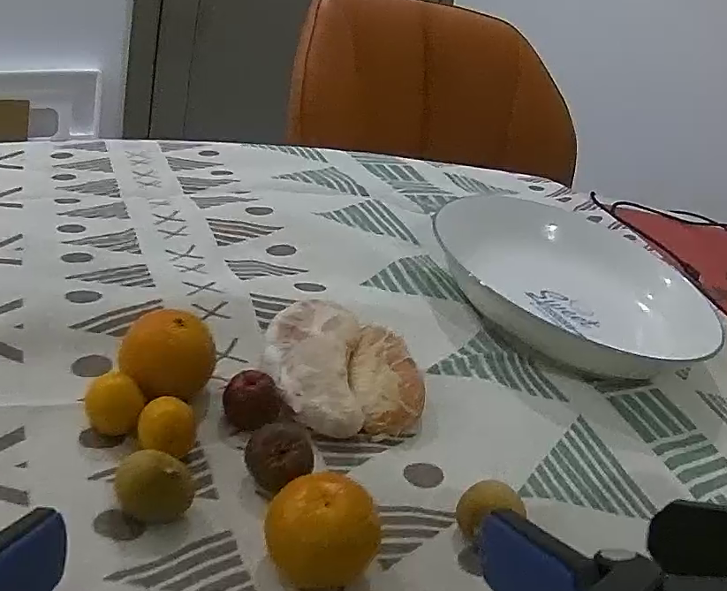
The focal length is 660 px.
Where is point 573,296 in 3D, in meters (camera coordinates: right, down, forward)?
(0.148, -0.001, 0.445)

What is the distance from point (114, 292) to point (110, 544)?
0.15 m

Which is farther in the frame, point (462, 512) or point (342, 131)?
point (342, 131)

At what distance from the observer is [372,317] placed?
35.5 cm

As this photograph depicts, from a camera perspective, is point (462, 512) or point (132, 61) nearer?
point (462, 512)

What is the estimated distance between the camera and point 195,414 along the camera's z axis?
10.43 inches

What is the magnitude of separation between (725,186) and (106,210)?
1.02 metres

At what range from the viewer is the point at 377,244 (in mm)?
435

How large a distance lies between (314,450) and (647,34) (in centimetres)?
121.8

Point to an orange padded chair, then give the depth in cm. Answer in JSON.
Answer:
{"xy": [423, 80], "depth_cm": 90.4}

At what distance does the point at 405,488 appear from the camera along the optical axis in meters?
0.25

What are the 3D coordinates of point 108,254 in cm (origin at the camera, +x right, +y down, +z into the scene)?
(-14.4, -2.5, 35.4)

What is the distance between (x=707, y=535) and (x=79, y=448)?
0.21 metres

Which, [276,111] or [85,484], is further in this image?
[276,111]

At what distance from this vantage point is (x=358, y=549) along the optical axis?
0.20 meters

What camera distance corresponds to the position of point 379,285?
39.2 centimetres

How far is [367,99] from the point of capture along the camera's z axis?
82.9cm

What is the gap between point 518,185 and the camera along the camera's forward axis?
2.157ft
